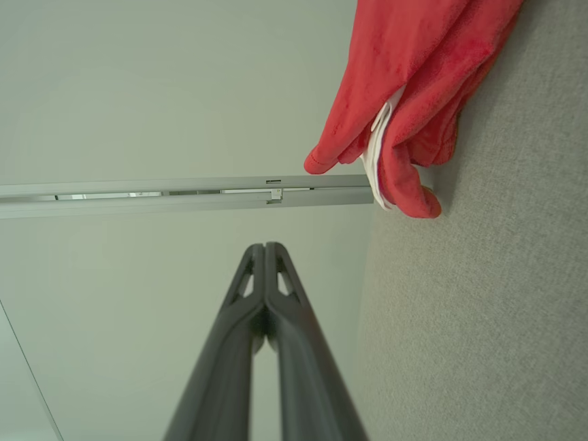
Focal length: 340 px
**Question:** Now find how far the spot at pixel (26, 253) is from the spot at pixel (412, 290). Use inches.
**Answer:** 29.4 in.

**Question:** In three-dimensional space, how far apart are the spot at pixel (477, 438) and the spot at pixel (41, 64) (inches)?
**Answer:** 28.2 in.

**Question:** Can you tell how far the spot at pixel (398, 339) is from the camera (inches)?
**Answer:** 12.1 in.

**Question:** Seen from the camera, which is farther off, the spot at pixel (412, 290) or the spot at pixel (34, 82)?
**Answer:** The spot at pixel (34, 82).

